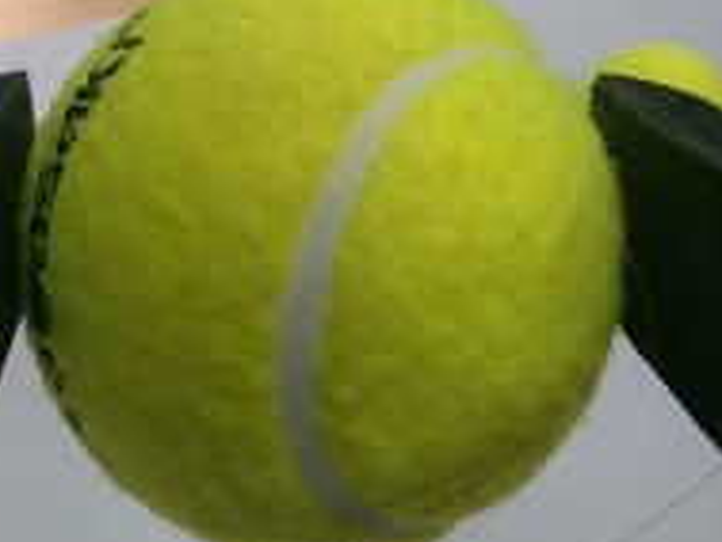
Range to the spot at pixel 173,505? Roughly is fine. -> ~74 mm
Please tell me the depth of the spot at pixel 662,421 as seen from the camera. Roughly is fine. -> ~320 mm
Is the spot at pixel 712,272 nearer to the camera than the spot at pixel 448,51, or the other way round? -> the spot at pixel 448,51
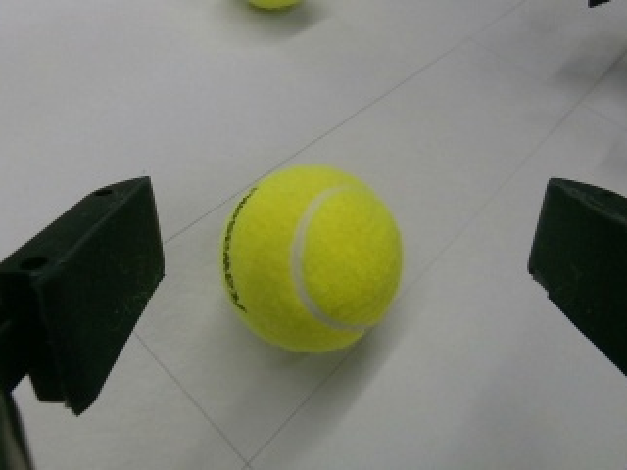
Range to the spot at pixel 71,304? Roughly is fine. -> ~66 mm
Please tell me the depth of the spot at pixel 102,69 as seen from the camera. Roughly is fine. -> ~253 mm
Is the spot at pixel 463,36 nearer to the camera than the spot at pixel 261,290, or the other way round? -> the spot at pixel 261,290
